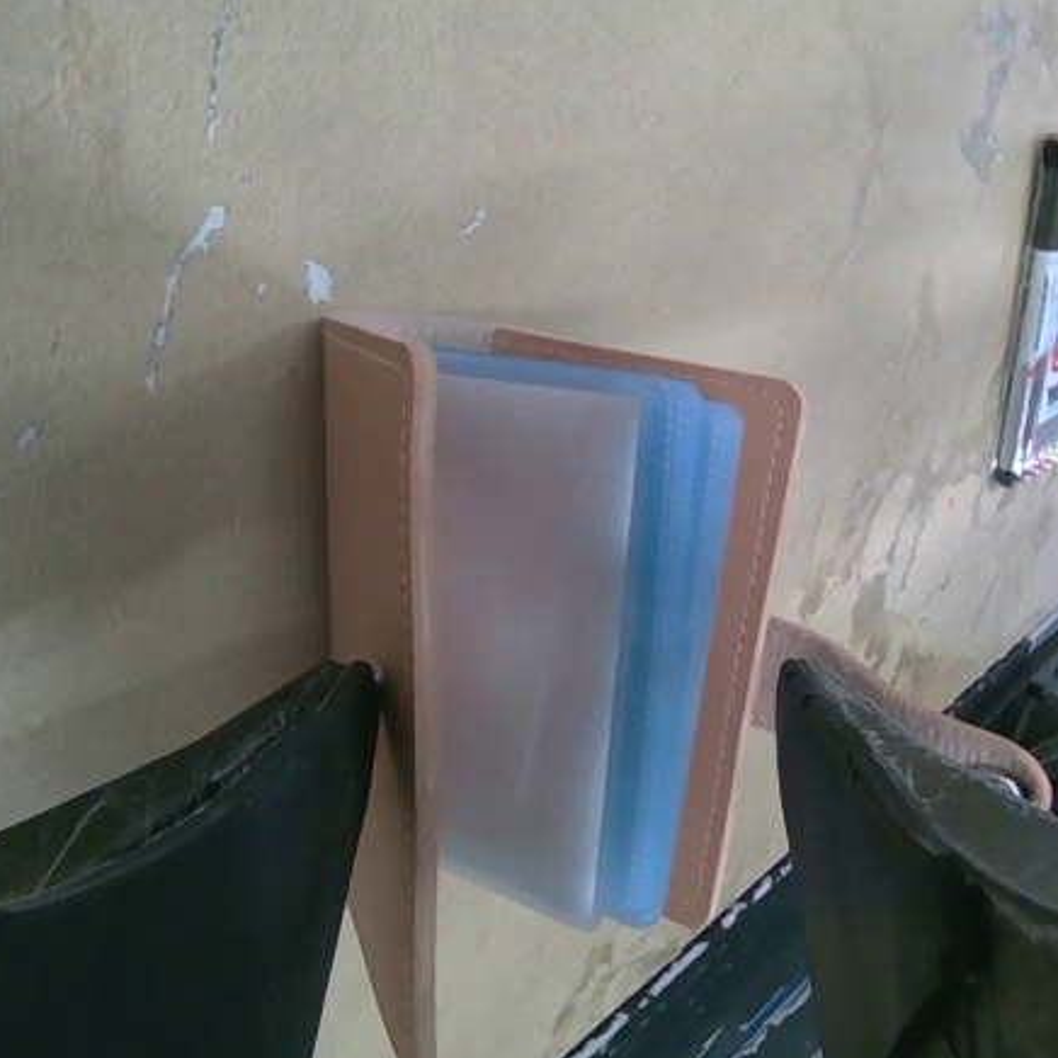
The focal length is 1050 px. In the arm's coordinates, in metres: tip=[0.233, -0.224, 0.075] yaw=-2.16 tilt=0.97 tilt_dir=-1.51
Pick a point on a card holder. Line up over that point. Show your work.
Card holder: pixel (387, 547)
Spot straight below the gripper: (488, 647)
Offset right in the picture ≈ -0.010 m
Offset up in the picture ≈ 0.016 m
Picture right, in the arm's axes = (cos(yaw), sin(yaw)) = (cos(-2.16), sin(-2.16)) = (-0.556, -0.831)
Picture up, in the arm's axes = (-sin(yaw), cos(yaw)) = (0.831, -0.556)
Move = offset right × picture right + offset up × picture up = -0.010 × (-0.556, -0.831) + 0.016 × (0.831, -0.556) = (0.019, -0.001) m
New position = tip + move = (0.233, -0.224) + (0.019, -0.001) = (0.252, -0.225) m
Length of the move = √(0.019² + (-0.001)²) = 0.019 m
Lined up already (within 0.02 m)? 0.019 < 0.02, so yes
